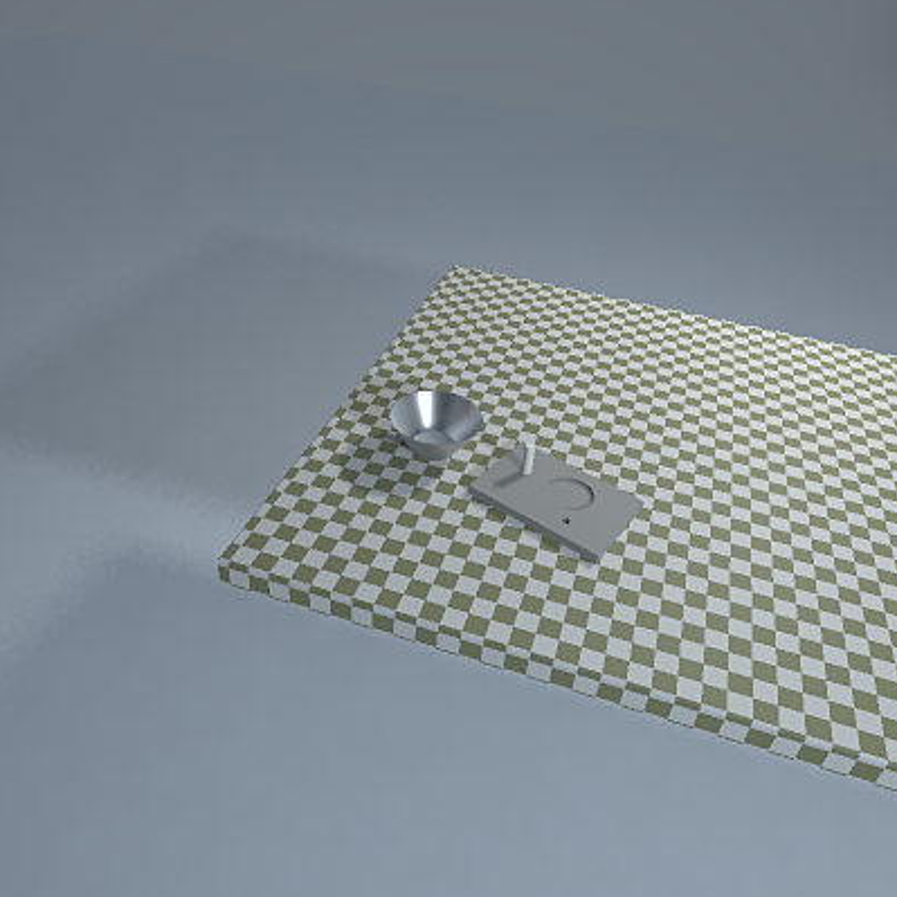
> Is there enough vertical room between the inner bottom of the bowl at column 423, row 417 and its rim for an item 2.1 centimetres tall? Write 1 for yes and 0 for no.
1
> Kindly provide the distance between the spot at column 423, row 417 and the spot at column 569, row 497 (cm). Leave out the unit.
17.9
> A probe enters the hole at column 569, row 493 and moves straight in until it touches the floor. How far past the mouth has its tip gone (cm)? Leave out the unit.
0.3
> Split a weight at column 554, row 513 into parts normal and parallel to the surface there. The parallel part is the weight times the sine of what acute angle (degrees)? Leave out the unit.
4
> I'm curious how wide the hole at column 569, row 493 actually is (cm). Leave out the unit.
4.8
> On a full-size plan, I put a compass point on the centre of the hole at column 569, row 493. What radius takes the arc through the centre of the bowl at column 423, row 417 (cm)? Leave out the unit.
15.0
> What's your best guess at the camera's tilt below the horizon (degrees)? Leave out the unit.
38
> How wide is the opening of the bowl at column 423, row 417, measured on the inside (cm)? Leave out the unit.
9.3
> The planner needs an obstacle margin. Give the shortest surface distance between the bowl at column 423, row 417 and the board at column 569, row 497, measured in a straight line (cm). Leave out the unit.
3.3
